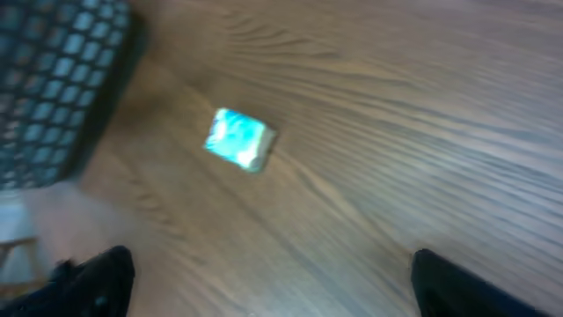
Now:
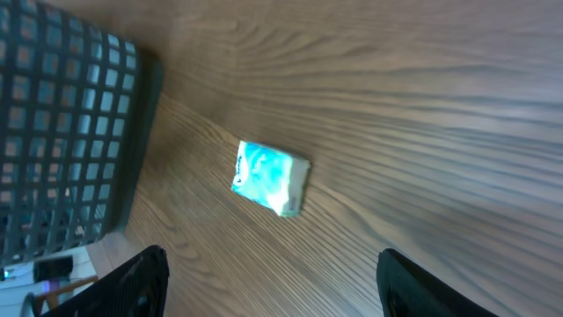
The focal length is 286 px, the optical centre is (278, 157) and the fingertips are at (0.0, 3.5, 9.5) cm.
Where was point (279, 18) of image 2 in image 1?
[269, 16]
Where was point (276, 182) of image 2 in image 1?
[248, 141]
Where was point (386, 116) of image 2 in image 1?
[338, 106]
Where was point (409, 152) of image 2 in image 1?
[351, 134]
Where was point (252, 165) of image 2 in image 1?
[229, 127]
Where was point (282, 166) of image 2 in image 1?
[255, 130]
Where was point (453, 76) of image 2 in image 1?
[387, 85]
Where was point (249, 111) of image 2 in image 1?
[230, 86]
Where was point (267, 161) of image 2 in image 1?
[243, 125]
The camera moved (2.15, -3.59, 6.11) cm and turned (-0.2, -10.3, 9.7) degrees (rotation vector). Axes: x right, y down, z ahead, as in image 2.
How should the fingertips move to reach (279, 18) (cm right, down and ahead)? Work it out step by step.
Match in image 1: (269, 16)
Lens distortion: small
Corrected for the turn = (269, 16) rotated by (0.2, 10.3, -9.7) degrees = (296, 14)
Disparity in x = 296 - 279 = 17 px
Pixels from centre = 296 - 278 = 18 px
Depth = (focal length * move right - pixels from centre * move ahead) / disparity = (286 * 2.15 - 18 * 6.11) / 17 = (614.9 - 109.98) / 17 = 504.92 / 17 = 29.7 cm
Right of the camera = (x - centre x) * depth / focal length = (279 - 278) * 29.7 / 286 = 0.1 cm
Down from the camera = (y - centre y) * depth / focal length = (18 - 157) * 29.7 / 286 = -14.4 cm
Offset = (right, down, depth) - fingertips = (0.1, -14.4, 29.7) - (0.0, 3.5, 9.5) = (0.1, -17.9, 20.2) cm
Would the fingertips close on that exact spot? no
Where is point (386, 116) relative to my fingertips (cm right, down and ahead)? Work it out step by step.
Match in image 1: (338, 106)
Lens distortion: small
Corrected for the turn = (338, 106) rotated by (0.2, 10.3, -9.7) degrees = (384, 88)
Disparity in y = 88 - 116 = -28 px
Pixels from centre = 88 - 157 = -69 px
Depth = (focal length * move down - pixels from centre * move ahead) / disparity = (286 * (-3.59) - (-69) * 6.11) / (-28) = (-1026.74 - (-421.59)) / (-28) = -605.15 / (-28) = 21.6 cm
Right of the camera = (x - centre x) * depth / focal length = (386 - 278) * 21.6 / 286 = 8.2 cm
Down from the camera = (y - centre y) * depth / focal length = (116 - 157) * 21.6 / 286 = -3.1 cm
Offset = (right, down, depth) - fingertips = (8.2, -3.1, 21.6) - (0.0, 3.5, 9.5) = (8.2, -6.6, 12.1) cm
Would the fingertips close on that exact spot? no
